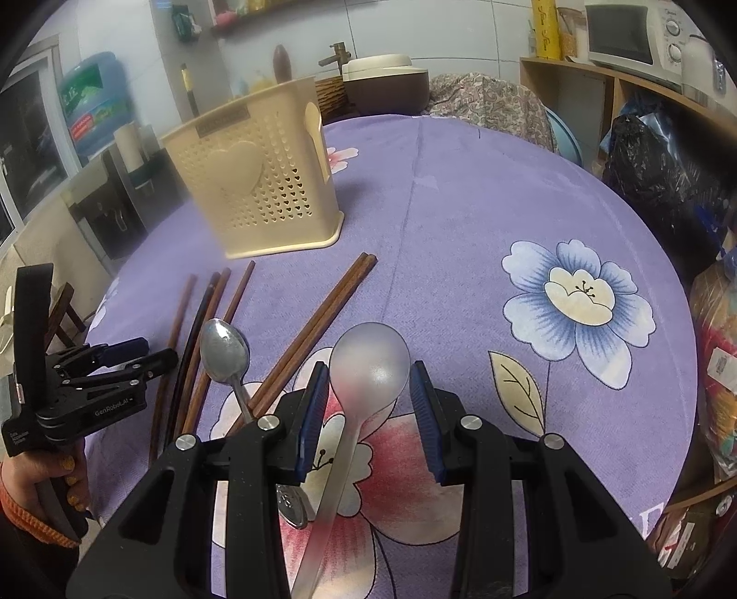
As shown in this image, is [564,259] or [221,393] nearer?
[221,393]

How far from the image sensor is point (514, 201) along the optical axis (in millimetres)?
267

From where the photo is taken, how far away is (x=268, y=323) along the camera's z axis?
210mm

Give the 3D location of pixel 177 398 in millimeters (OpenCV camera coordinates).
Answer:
(-148, 78, 171)

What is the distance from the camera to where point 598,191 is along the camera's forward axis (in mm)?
261

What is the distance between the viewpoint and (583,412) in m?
0.120

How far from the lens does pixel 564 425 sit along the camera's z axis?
119mm

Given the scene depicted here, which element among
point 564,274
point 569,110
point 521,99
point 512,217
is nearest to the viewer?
point 564,274

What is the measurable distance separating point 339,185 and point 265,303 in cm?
20.4

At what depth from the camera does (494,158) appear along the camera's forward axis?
1.137ft

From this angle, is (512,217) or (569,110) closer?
(512,217)

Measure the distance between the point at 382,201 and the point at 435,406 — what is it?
0.858 ft

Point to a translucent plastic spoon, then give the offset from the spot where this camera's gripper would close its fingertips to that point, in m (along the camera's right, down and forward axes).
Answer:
[369, 364], offset (-0.001, -0.008, -0.013)

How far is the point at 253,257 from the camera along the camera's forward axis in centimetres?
27.6

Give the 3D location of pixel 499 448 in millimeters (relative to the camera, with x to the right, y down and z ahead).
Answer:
(36, 42, 65)

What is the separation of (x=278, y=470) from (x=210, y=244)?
0.327 m

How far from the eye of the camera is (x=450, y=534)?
3.80 inches

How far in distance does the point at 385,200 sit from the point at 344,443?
0.830 ft
